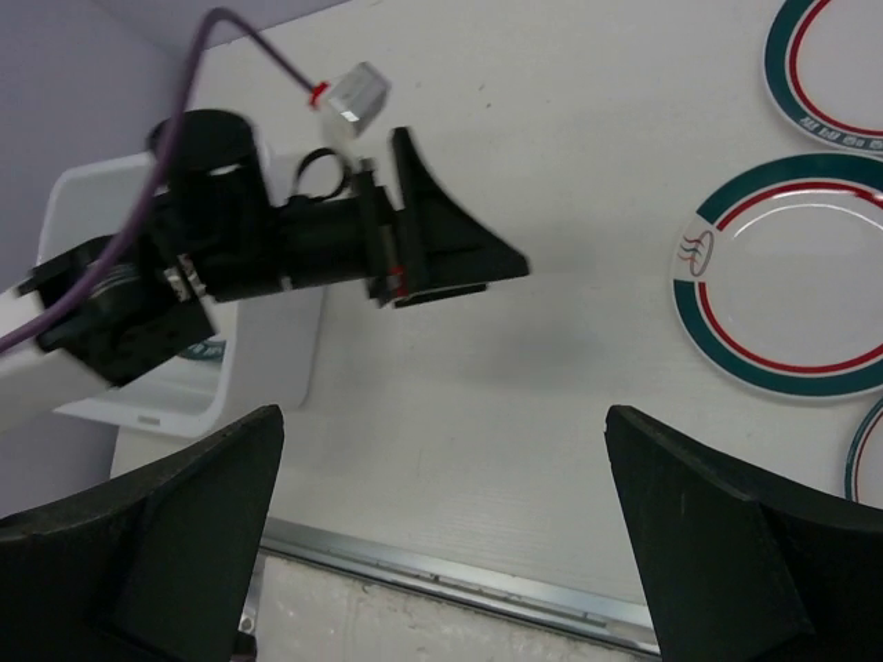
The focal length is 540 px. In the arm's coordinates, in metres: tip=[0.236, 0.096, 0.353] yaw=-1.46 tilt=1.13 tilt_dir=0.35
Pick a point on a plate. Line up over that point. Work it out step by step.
Plate: pixel (777, 272)
Going straight down, the gripper lands at: (637, 444)
Error right in the picture ≈ 0.122 m
Error up in the picture ≈ 0.134 m
Picture right, in the arm's axes = (cos(yaw), sin(yaw)) = (cos(-1.46), sin(-1.46)) = (0.111, -0.994)
Picture up, in the arm's axes = (-sin(yaw), cos(yaw)) = (0.994, 0.111)
Move = error right × picture right + error up × picture up = 0.122 × (0.111, -0.994) + 0.134 × (0.994, 0.111) = (0.147, -0.106) m
Target = tip + move = (0.236, 0.096) + (0.147, -0.106) = (0.383, -0.010) m
Length of the move = √(0.147² + (-0.106)²) = 0.181 m
Lined up before the move (within 0.02 m)? 0.181 ≥ 0.02, so no
